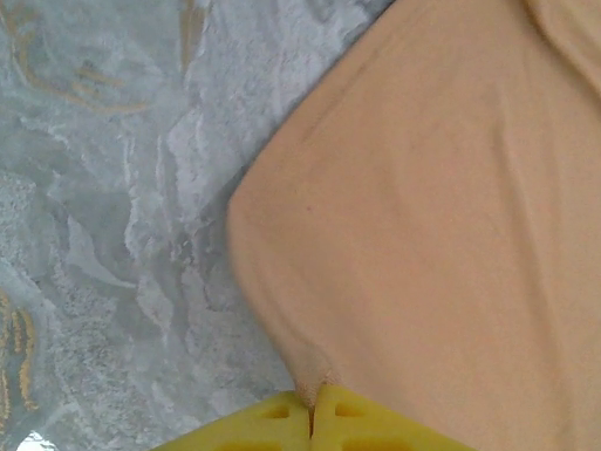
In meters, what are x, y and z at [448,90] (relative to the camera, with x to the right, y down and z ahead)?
(0.083, -0.075, 0.259)

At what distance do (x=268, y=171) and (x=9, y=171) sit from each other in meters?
0.105

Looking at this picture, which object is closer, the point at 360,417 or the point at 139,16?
the point at 360,417

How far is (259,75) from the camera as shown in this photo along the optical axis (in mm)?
215

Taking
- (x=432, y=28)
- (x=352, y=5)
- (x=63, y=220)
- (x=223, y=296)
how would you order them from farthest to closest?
(x=432, y=28), (x=352, y=5), (x=223, y=296), (x=63, y=220)

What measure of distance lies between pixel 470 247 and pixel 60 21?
231 millimetres

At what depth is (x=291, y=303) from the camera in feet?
0.731

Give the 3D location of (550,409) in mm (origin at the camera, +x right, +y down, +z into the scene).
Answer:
(165, 121, 295)

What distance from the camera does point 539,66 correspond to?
0.945 ft

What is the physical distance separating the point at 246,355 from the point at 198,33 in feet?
0.482

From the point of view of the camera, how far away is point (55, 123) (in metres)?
0.182

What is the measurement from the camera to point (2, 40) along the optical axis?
174mm

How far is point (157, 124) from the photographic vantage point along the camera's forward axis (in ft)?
0.646

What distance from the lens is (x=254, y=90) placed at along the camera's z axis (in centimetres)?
21.4

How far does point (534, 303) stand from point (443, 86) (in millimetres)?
149

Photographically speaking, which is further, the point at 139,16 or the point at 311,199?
the point at 311,199

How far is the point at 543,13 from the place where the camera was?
0.288 metres

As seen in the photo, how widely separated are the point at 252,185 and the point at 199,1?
0.273ft

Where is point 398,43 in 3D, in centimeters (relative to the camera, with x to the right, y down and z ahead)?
(5.2, -9.6, 24.5)

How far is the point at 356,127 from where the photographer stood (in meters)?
0.236

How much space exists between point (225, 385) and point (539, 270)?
0.210 meters

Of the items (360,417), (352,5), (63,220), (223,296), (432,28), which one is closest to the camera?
(360,417)

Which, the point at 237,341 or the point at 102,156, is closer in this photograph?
the point at 102,156
